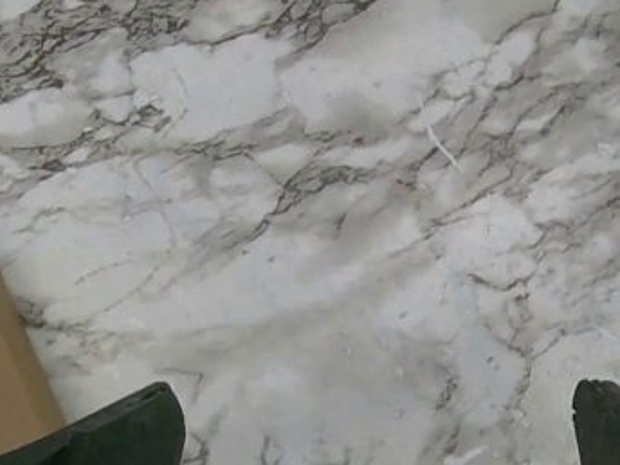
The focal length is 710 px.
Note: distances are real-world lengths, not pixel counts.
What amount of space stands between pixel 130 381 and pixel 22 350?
0.129 ft

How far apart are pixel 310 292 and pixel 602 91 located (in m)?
0.167

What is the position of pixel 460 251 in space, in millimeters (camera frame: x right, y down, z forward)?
(65, 8, 300)

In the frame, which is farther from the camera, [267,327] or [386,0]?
[386,0]

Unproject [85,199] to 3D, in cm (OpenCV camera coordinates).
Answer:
(-8.5, -1.2, 29.0)

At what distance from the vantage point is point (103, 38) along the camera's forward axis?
0.304 m

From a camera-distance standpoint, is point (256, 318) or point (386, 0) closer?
point (256, 318)

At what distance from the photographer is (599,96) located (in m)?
0.323

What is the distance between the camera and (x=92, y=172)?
0.959 feet

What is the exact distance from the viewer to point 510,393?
11.35 inches

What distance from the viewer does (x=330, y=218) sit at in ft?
0.975

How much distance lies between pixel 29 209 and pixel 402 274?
147 mm

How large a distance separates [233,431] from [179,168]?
0.106 m

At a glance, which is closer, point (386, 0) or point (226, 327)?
point (226, 327)

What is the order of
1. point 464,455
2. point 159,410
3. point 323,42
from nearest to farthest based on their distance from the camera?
point 159,410 < point 464,455 < point 323,42

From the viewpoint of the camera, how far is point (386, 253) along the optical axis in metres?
0.296

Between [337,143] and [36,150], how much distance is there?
11.7 cm

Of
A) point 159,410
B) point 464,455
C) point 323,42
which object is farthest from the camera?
point 323,42

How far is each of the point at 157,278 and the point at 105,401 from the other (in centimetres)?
5.0

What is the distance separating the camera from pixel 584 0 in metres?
0.332

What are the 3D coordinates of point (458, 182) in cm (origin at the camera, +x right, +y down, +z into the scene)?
(6.5, -2.2, 30.6)

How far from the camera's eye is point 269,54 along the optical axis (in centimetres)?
31.0

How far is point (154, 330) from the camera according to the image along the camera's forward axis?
28.1 cm
